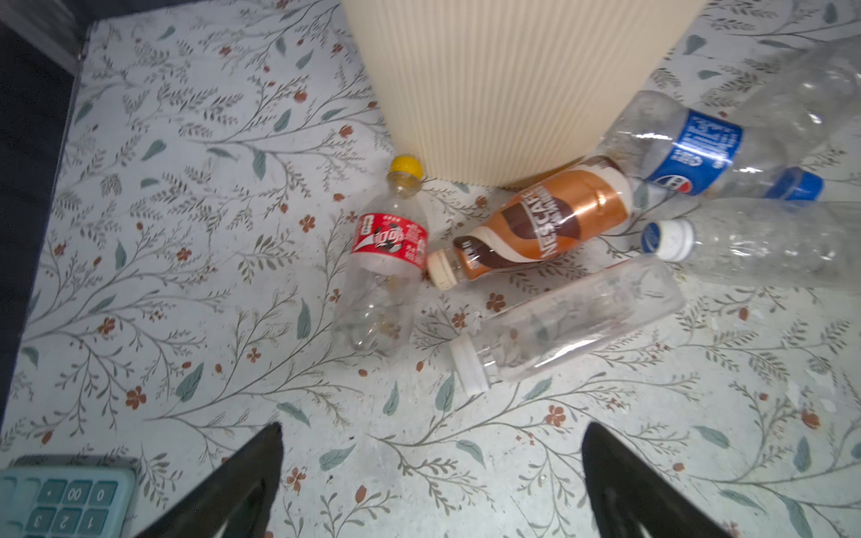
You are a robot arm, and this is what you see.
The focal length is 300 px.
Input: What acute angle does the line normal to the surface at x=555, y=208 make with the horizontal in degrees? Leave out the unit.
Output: 78
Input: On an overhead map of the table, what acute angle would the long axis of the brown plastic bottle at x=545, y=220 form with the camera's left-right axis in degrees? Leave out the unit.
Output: 21
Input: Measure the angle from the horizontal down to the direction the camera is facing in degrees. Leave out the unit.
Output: 73
